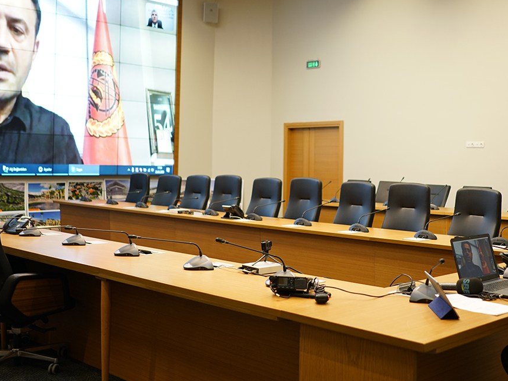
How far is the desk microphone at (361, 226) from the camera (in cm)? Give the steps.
Edge pixels: (348, 230), (388, 207)
Real size across the view ≈ 36.8 cm
Apparent size = √((388 − 348)² + (230 − 207)²) = 46 px
Focal length ≈ 580 px
Distance from the camera = focal length × real size ÷ apparent size = 580 × 36.8 ÷ 46 = 464.0 cm
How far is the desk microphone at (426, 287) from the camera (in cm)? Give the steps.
Edge pixels: (444, 260), (410, 301)
Real size across the view ≈ 22.2 cm
Apparent size = √((444 − 410)² + (301 − 260)²) = 53 px
Distance from the camera = focal length × real size ÷ apparent size = 580 × 22.2 ÷ 53 = 242.9 cm
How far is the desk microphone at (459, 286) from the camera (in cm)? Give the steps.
Edge pixels: (441, 287), (483, 285)
Real size across the view ≈ 17.9 cm
Apparent size = √((483 − 441)² + (287 − 285)²) = 42 px
Distance from the camera = focal length × real size ÷ apparent size = 580 × 17.9 ÷ 42 = 247.2 cm
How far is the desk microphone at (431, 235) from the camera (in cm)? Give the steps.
Edge pixels: (414, 237), (461, 212)
Real size across the view ≈ 38.6 cm
Apparent size = √((461 − 414)² + (237 − 212)²) = 53 px
Distance from the camera = focal length × real size ÷ apparent size = 580 × 38.6 ÷ 53 = 422.4 cm
